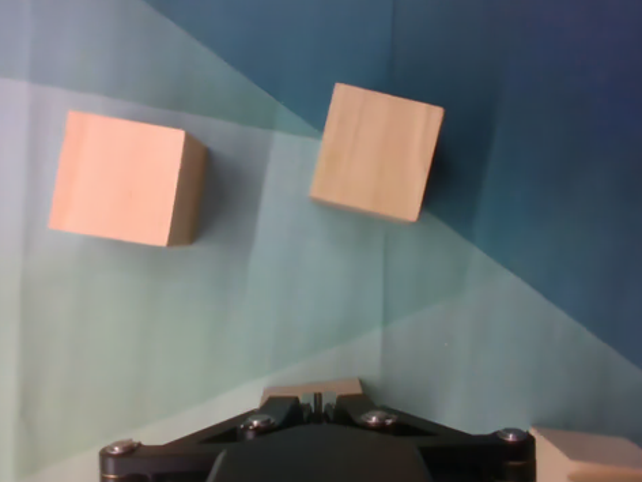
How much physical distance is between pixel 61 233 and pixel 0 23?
0.421 feet

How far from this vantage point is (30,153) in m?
0.37

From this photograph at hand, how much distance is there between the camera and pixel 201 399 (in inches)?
14.58

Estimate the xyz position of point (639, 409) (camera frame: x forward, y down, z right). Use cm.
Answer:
(37.4, 10.2, 19.4)

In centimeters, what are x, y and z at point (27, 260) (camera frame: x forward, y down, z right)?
(36.7, 1.2, -17.3)

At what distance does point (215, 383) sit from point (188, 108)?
165 mm

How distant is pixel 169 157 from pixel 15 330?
15.2 centimetres

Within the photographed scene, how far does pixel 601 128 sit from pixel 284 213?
0.651 feet

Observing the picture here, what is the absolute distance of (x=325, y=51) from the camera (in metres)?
0.37

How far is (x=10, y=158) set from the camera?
0.37 meters

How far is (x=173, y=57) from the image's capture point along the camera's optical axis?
36.7 centimetres

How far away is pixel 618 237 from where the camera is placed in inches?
14.66

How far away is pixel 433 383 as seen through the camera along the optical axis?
1.221 ft

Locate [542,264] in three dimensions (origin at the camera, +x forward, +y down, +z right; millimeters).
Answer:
(372, 14, 134)

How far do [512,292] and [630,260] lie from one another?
0.07 meters

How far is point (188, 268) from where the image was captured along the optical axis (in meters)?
0.37

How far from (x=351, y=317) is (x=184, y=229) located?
0.11m

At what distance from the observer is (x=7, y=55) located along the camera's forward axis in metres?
0.36
